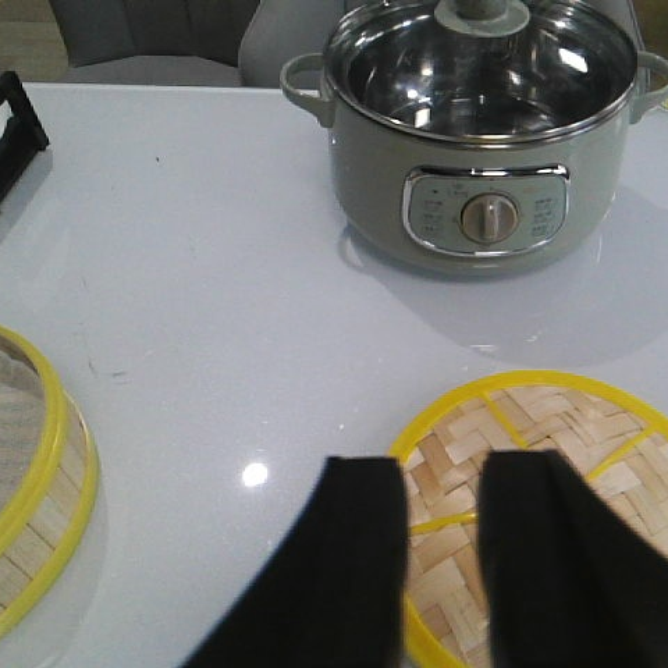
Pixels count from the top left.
The control panel vs the tabletop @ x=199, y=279, which is nearer the lens?
The control panel.
How long is the control panel physically?
12.0 cm.
